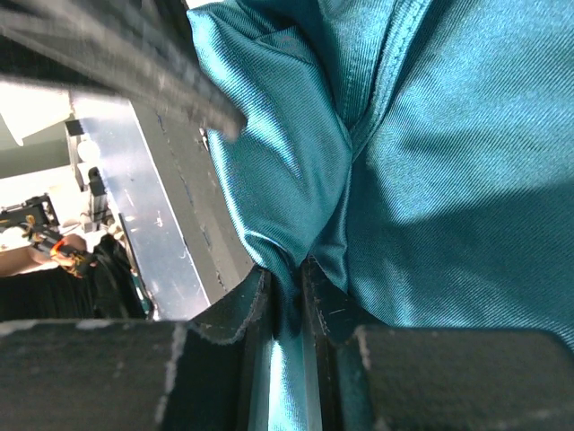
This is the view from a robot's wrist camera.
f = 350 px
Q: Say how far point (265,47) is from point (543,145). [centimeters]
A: 8.1 centimetres.
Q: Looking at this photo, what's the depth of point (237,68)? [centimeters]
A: 10.6 centimetres.
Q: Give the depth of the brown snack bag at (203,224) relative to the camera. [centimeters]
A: Not found.
